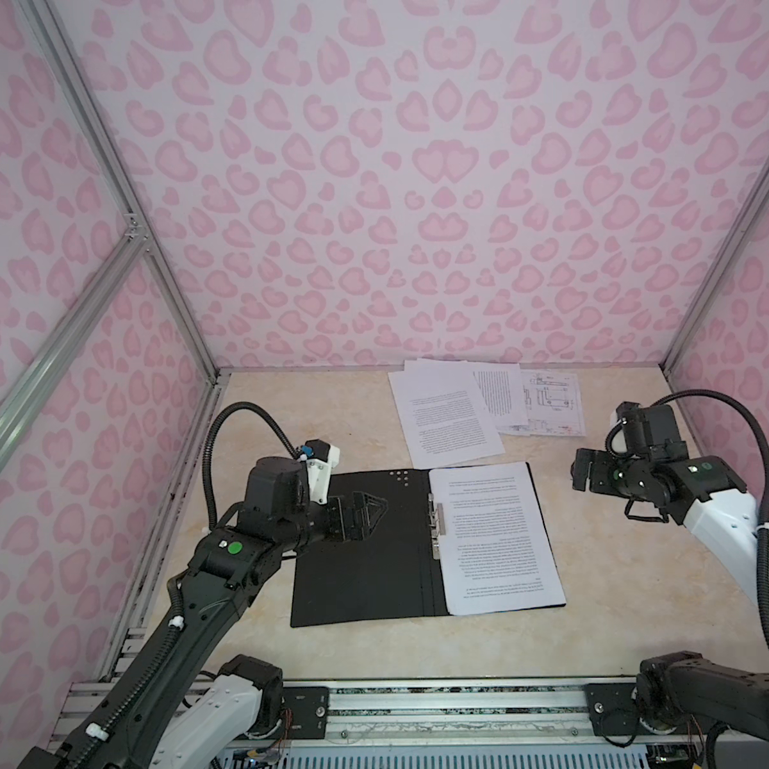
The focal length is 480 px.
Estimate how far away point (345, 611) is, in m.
0.85
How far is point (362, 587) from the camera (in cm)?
87.6
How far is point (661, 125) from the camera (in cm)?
83.9
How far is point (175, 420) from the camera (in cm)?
112.8
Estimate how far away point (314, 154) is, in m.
0.88
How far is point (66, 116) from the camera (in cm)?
77.5
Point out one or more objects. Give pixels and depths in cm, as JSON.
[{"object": "large text paper sheet", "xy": [446, 420], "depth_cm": 112.1}, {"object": "back text paper sheet", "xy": [501, 384], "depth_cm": 118.9}, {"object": "orange and black folder", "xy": [400, 579], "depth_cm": 88.4}, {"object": "technical drawing paper sheet", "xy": [554, 407], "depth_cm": 115.6}]
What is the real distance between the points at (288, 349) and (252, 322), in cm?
11.0
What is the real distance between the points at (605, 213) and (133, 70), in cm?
87.0
